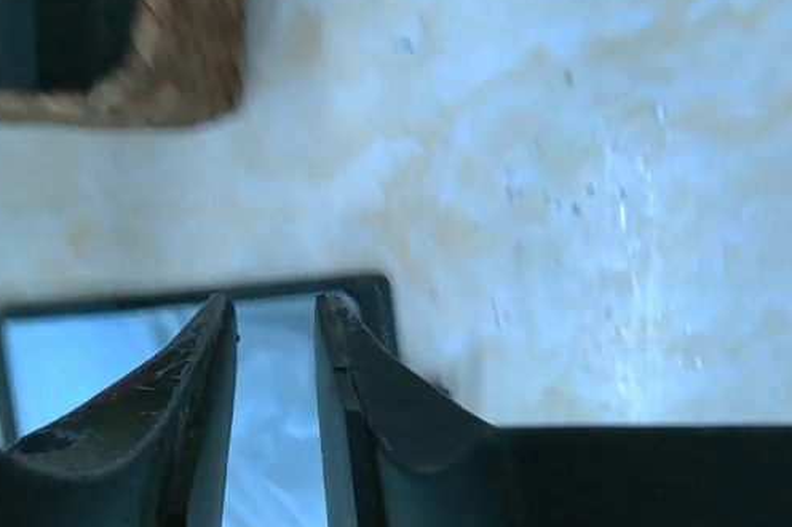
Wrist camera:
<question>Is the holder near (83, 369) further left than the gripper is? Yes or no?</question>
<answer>Yes</answer>
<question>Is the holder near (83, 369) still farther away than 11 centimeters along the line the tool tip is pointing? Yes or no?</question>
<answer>No</answer>
